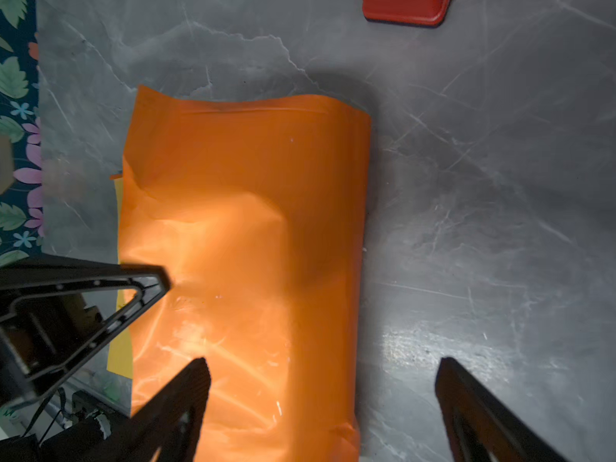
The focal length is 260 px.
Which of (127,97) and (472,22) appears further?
(127,97)

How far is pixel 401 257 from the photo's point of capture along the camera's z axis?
19.4 centimetres

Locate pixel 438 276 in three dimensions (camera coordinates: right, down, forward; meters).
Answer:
(0.094, 0.030, 0.181)

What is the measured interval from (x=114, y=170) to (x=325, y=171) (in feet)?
1.28

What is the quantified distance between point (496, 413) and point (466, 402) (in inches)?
0.56

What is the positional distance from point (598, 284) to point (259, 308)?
0.20 metres

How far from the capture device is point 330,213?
15.7 centimetres

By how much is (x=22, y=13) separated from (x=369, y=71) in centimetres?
79.3

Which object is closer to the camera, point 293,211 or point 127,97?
point 293,211

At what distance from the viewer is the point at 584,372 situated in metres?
0.14

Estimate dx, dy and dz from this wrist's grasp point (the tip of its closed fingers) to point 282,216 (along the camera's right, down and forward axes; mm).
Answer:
(-18, -55, 50)

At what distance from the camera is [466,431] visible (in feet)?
0.24

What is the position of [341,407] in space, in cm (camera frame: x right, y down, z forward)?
(2.3, 11.1, 17.6)

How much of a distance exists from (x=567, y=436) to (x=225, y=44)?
409 mm

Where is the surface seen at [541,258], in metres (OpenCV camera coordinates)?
(0.144, 0.016, 0.152)

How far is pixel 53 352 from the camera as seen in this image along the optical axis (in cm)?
15.2

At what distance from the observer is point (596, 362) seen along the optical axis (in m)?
0.14

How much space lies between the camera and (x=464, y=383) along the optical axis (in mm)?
75

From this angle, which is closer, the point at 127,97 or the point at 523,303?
the point at 523,303

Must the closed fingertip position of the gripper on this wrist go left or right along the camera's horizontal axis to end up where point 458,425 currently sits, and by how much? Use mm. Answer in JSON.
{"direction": "right", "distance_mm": 42}

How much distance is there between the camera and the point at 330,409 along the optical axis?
0.17 metres

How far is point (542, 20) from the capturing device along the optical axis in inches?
5.73

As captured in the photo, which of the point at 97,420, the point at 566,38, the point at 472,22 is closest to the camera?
the point at 566,38

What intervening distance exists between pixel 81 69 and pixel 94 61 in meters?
0.04

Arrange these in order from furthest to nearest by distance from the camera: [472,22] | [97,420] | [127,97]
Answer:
[97,420], [127,97], [472,22]

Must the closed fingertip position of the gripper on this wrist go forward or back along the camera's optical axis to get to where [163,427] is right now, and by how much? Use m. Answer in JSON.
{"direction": "back", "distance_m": 0.026}

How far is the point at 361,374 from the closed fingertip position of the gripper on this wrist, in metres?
0.14
